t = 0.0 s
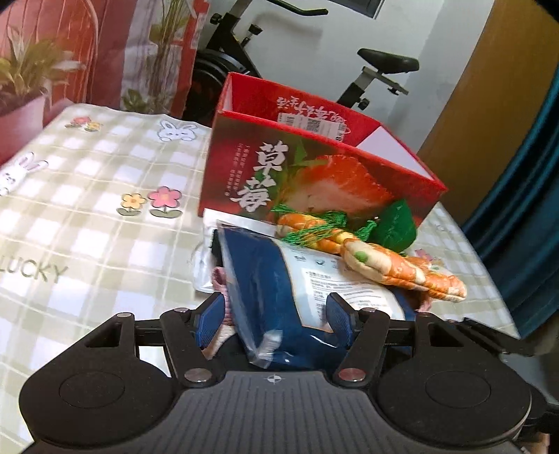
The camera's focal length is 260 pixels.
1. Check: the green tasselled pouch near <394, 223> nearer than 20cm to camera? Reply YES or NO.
NO
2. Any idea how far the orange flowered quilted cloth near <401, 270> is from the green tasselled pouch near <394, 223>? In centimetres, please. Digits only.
11.6
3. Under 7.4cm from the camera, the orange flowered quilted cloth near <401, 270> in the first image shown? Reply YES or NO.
NO
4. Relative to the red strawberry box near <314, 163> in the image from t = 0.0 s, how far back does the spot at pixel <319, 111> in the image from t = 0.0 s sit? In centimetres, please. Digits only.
17.2
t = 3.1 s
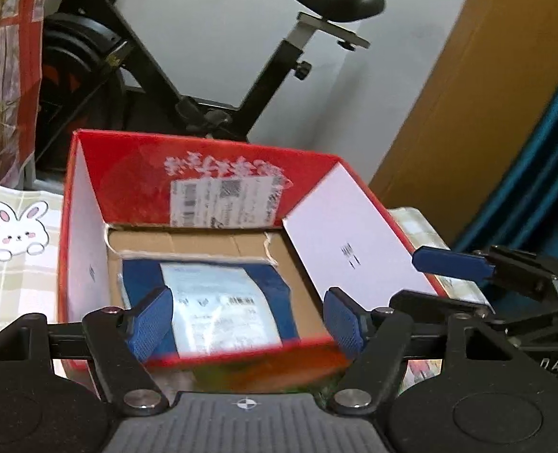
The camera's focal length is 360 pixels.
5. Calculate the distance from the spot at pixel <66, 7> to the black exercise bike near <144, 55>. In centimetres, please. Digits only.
27.0
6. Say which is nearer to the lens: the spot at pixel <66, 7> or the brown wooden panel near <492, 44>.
brown wooden panel near <492, 44>
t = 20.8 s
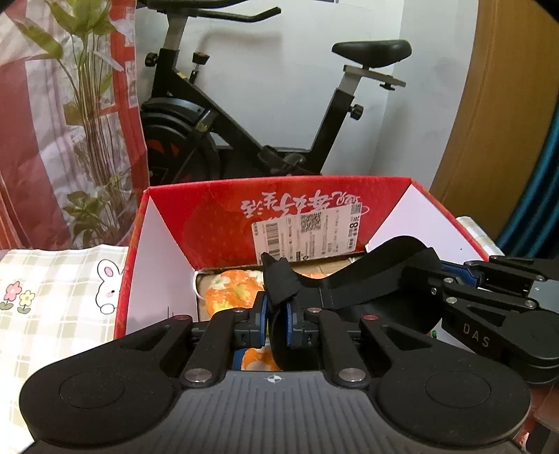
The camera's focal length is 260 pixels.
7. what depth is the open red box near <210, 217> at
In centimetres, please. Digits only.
25.7
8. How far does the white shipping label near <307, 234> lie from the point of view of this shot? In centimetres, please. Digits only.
30.2
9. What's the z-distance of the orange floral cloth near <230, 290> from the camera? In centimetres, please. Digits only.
24.5
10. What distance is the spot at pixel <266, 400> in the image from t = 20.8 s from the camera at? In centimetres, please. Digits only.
5.1
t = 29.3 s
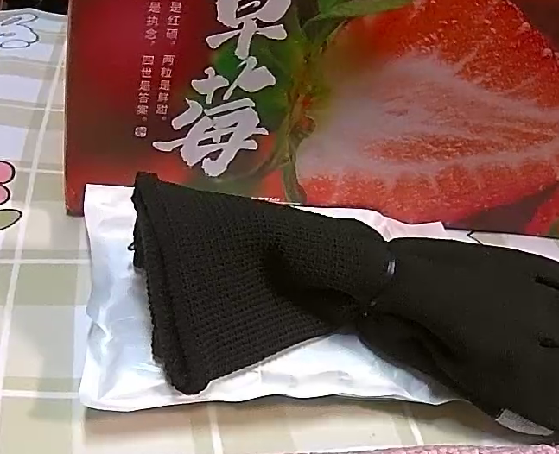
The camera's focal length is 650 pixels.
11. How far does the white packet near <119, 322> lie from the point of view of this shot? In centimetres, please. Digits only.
19.6
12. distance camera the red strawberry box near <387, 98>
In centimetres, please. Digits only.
25.0
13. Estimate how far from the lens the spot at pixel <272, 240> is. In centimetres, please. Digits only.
19.0
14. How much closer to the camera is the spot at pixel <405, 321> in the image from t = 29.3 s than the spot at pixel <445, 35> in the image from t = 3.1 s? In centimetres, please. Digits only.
45.4
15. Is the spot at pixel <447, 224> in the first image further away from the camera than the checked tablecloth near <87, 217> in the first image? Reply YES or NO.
YES
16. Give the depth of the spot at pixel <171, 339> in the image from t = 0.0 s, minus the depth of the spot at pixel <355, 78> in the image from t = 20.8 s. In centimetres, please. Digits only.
-60.0
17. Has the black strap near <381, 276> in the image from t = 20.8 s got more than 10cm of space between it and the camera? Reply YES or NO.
YES
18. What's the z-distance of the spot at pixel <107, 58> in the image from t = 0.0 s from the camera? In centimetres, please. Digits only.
41.6
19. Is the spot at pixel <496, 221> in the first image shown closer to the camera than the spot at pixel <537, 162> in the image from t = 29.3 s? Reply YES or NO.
NO
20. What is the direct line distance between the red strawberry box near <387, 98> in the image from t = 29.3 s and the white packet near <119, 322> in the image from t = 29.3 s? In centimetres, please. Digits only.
13.4
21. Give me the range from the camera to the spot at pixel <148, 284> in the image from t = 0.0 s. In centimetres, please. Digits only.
21.5
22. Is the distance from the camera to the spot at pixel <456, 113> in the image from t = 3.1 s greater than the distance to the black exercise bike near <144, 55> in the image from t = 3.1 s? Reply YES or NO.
NO
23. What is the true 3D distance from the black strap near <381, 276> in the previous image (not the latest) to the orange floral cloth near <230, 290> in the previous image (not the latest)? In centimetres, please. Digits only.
13.8
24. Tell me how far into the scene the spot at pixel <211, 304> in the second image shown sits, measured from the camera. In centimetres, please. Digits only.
30.8
